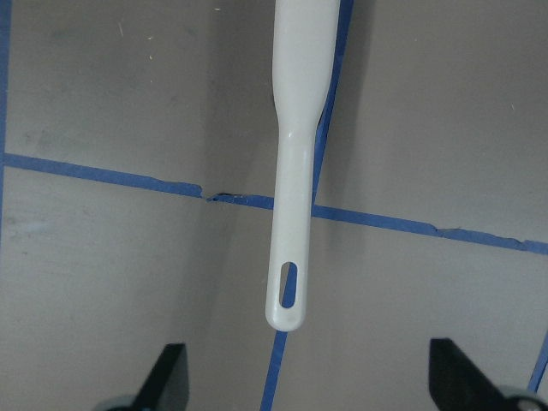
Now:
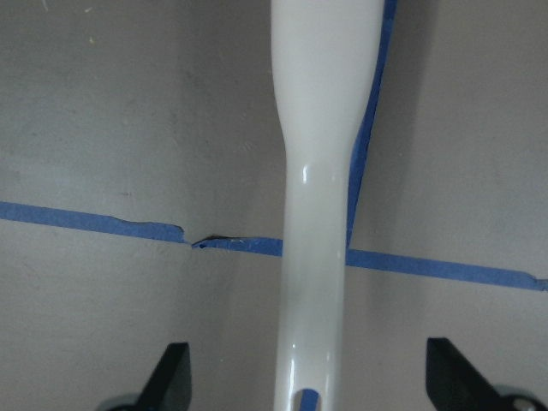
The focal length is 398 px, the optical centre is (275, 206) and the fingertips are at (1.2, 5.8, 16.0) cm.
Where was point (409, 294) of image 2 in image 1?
[354, 238]
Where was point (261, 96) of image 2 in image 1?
[260, 99]
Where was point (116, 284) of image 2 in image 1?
[151, 228]
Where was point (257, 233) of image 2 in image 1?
[252, 192]
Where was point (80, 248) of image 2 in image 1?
[127, 200]
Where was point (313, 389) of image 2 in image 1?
[294, 263]
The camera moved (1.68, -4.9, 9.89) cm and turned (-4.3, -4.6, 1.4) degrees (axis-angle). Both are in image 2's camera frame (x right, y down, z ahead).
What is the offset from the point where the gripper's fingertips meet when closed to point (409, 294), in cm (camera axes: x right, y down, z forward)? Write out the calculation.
Same point in image 1: (354, 238)
Lens distortion: small
Corrected for the turn = (354, 238) rotated by (4.3, 4.6, -1.4) degrees = (388, 206)
Shift in y = 206 − 294 = -88 px
Pixels from centre = 206 − 206 = 0 px
Depth = (focal length × move down − pixels from centre × move ahead) / shift = (398 × (-4.9) − 0 × 9.89) / (-88) = (-1950.2 − 0) / (-88) = -1950.2 / (-88) = 22.2 cm
Right of the camera = (x − centre x) × depth / focal length = (409 − 275) × 22.2 / 398 = 7.5 cm
Down from the camera = (y − centre y) × depth / focal length = (294 − 206) × 22.2 / 398 = 4.9 cm
From the fingertips = (right, down, depth) − fingertips = (7.5, 4.9, 22.2) − (1.2, 5.8, 16.0) = (6.3, -0.9, 6.2) cm
Would the fingertips close on that exact spot? no
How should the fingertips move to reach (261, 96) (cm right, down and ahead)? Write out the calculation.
Same point in image 1: (260, 99)
Lens distortion: small
Corrected for the turn = (260, 99) rotated by (4.3, 4.6, -1.4) degrees = (289, 66)
Shift in y = 66 − 96 = -30 px
Pixels from centre = 66 − 206 = -140 px
Depth = (focal length × move down − pixels from centre × move ahead) / shift = (398 × (-4.9) − (-140) × 9.89) / (-30) = (-1950.2 − (-1384.6)) / (-30) = -565.6 / (-30) = 18.9 cm
Right of the camera = (x − centre x) × depth / focal length = (261 − 275) × 18.9 / 398 = -0.7 cm
Down from the camera = (y − centre y) × depth / focal length = (96 − 206) × 18.9 / 398 = -5.2 cm
From the fingertips = (right, down, depth) − fingertips = (-0.7, -5.2, 18.9) − (1.2, 5.8, 16.0) = (-1.9, -11.0, 2.9) cm
Would the fingertips close on that exact spot? no
